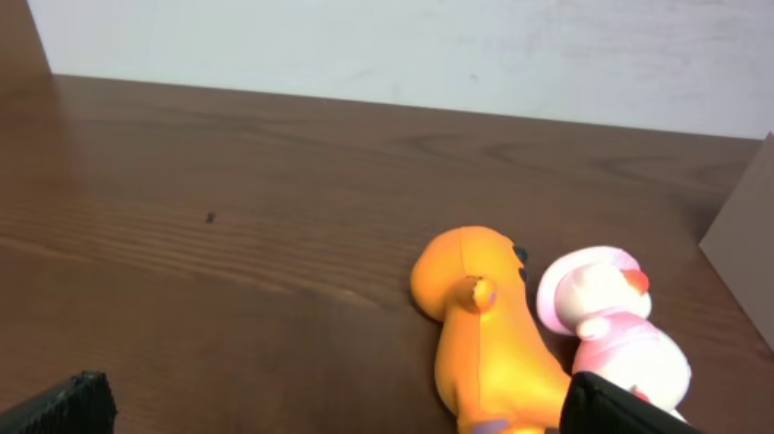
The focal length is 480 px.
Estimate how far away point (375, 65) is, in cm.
57.9
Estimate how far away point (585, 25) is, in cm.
50.6
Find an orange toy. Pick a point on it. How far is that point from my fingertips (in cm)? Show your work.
Where the fingertips would meet: at (325, 398), depth ~ 9.5 cm
Orange toy: at (504, 382), depth ~ 22.3 cm
Forward = object depth - fingertip depth = 22.3 - 9.5 = 12.8 cm
Right of the fingertips ~ 8.3 cm
Down from the fingertips ~ 3.8 cm
Total distance = sqrt(forward**2 + right**2 + down**2) = sqrt(12.8**2 + 8.3**2 + 3.8**2) = 15.7 cm
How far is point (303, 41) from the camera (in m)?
0.581
